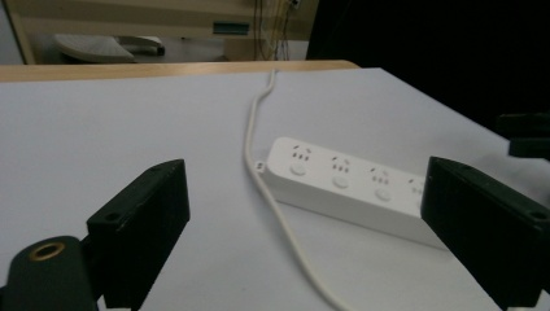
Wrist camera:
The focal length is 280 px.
How far does the strip at (344, 188) lie from the point of view of this shot? (Unit: cm) 26.0
Which sits in front relative to the camera, point (208, 40) or point (56, 103)? point (56, 103)
depth from camera for point (394, 99)
(Unit: cm) 54.9
Checking: how far is point (510, 170) from my camera right now? (Unit: cm) 41.9
Can you tell me whether point (226, 169) or point (337, 140) is closer to the camera? point (226, 169)
Camera distance of point (409, 117)? (Unit: cm) 49.6
need distance point (394, 99) to the strip at (344, 188)
(Unit: cm) 36.3
